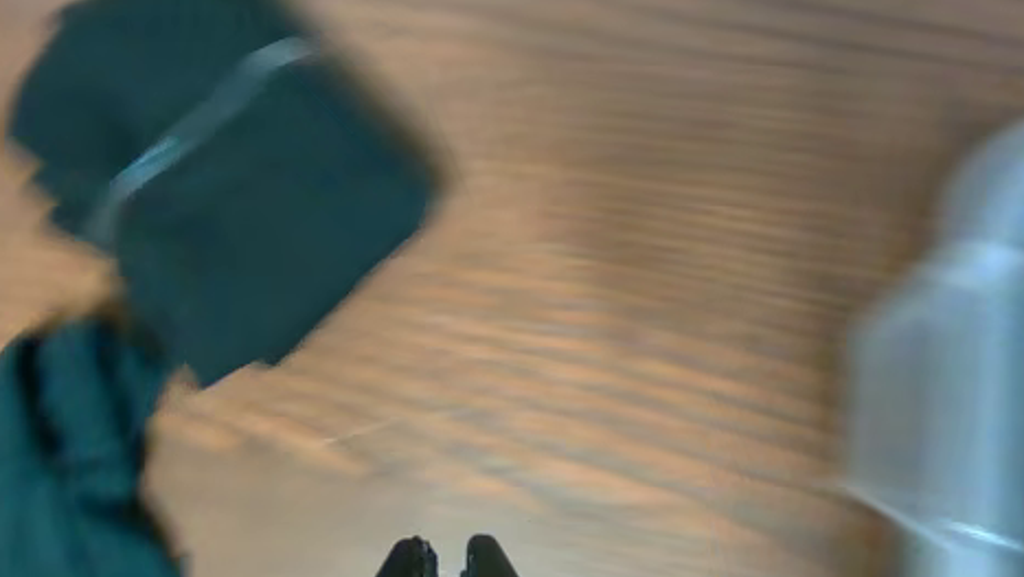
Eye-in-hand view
- I'm about to grab the black garment at (257, 229). How wide is it (cm)? Leave out the unit.
= 12.1
- Need to know how long the black garment at (257, 229) is before moving on. Use cm. Leave out the unit.
= 17.6
